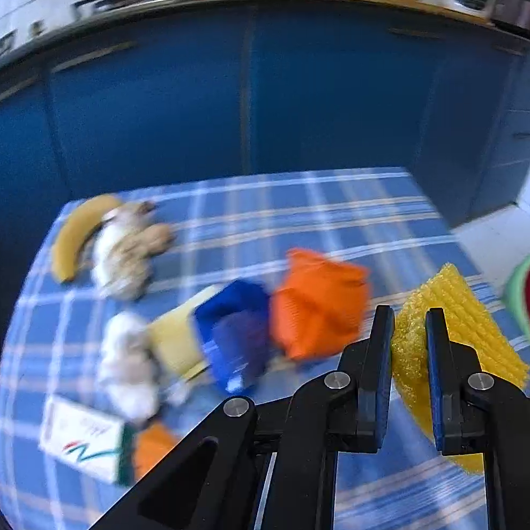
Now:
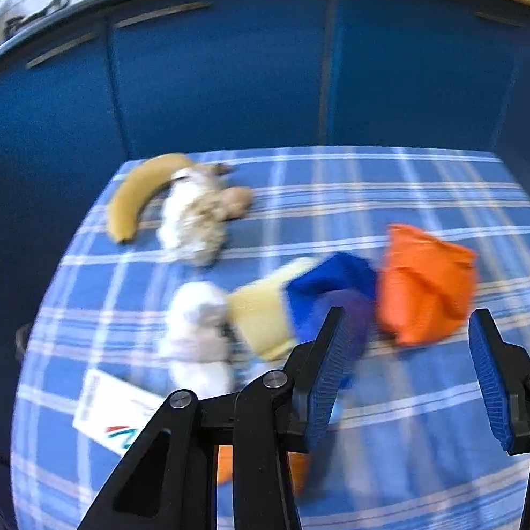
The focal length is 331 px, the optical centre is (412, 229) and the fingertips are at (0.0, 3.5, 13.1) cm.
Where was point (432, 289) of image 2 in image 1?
[319, 307]
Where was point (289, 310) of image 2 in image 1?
[198, 333]
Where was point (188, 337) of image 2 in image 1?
[118, 363]
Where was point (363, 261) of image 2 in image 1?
[257, 286]
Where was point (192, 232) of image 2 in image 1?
[118, 270]
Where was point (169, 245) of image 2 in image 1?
[101, 283]
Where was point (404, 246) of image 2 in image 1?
[297, 269]
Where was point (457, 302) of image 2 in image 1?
[348, 317]
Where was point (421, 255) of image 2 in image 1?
[307, 276]
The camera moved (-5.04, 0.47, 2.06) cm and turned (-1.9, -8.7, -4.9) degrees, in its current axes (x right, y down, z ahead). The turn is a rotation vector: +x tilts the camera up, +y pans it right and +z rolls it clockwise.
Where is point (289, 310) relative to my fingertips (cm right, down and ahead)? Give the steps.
In image 1: (198, 333)
Lens distortion: too large to triangulate
Depth: about 18.9 cm
Right of the camera: about -7.5 cm
Down from the camera: about 4.9 cm
Offset = (right, down, depth) - fingertips = (-7.5, 4.9, 18.9) - (0.0, 3.5, 13.1) = (-7.5, 1.4, 5.8) cm
Between the fingers? no
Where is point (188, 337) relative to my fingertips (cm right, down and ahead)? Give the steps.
In image 1: (118, 363)
Lens distortion: too large to triangulate
Depth: about 15.9 cm
Right of the camera: about -13.6 cm
Down from the camera: about 6.5 cm
Offset = (right, down, depth) - fingertips = (-13.6, 6.5, 15.9) - (0.0, 3.5, 13.1) = (-13.6, 3.0, 2.8) cm
Between the fingers? no
